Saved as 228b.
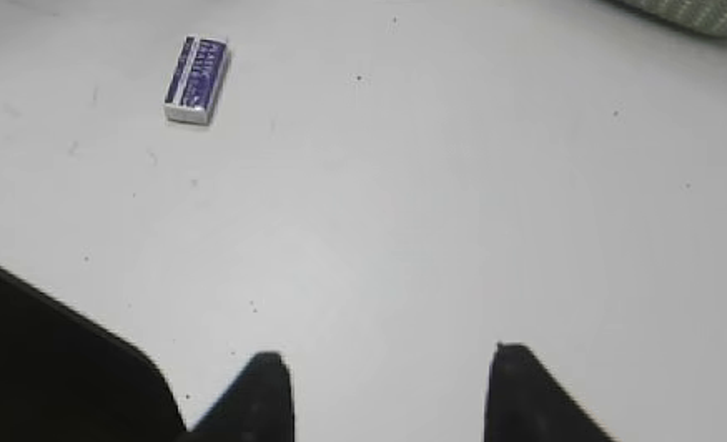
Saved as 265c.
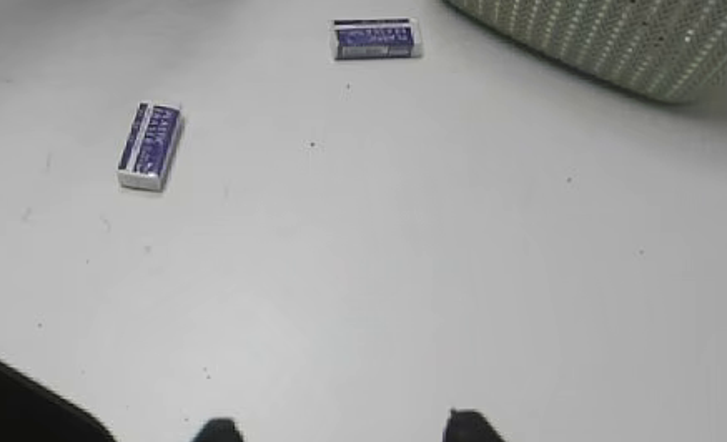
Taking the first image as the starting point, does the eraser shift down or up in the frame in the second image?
Down
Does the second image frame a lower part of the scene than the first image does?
No
